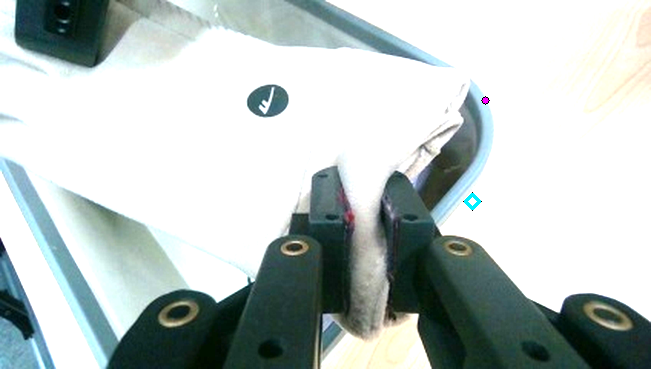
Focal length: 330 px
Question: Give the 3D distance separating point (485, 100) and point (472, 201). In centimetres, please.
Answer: 10

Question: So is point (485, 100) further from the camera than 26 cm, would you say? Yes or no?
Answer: no

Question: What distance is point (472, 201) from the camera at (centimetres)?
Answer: 21

